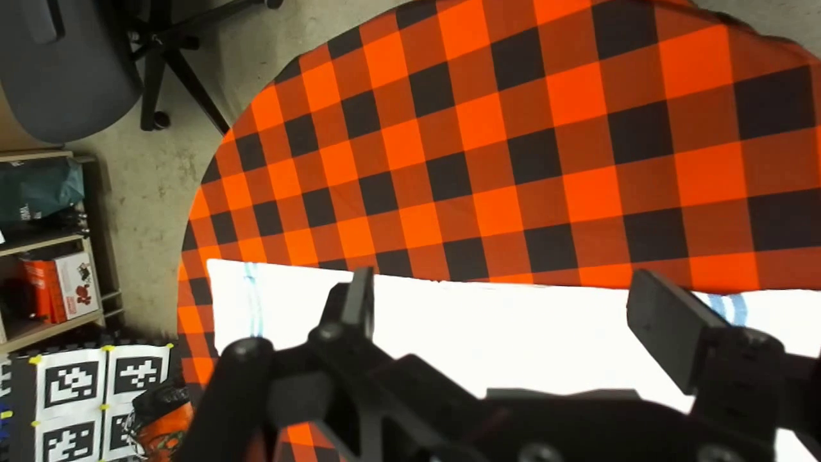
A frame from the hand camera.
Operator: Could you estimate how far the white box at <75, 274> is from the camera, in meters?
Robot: 1.866 meters
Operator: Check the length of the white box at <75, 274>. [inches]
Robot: 10.0 inches
